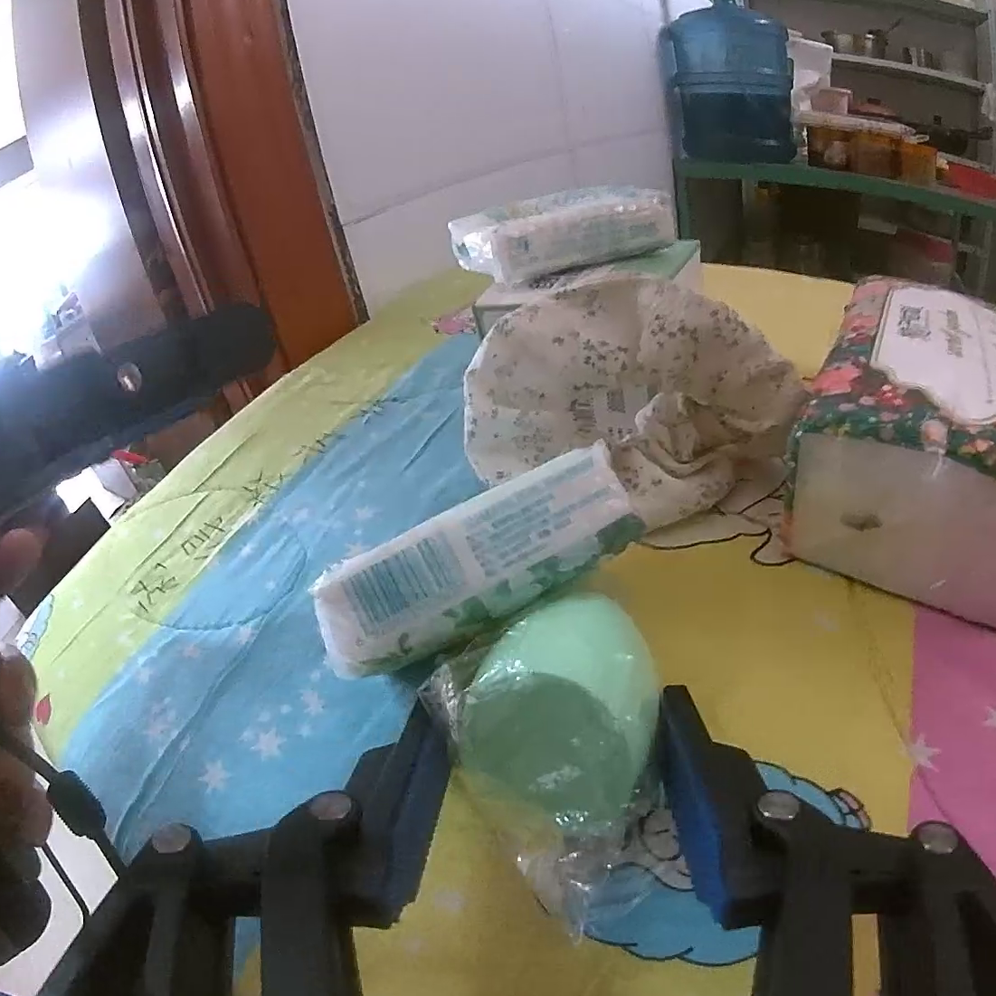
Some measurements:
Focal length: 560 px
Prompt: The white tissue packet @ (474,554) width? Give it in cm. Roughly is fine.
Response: About 3 cm.

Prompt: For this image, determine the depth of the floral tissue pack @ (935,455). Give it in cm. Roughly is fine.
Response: Around 11 cm.

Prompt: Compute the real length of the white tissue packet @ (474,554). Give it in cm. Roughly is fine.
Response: Probably 8 cm.

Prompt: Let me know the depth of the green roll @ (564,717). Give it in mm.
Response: The camera is 100 mm from the green roll @ (564,717).

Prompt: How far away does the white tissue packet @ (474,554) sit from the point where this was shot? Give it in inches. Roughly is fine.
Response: Depth: 5 in.

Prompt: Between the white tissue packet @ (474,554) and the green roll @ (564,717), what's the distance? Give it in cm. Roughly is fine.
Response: About 4 cm apart.

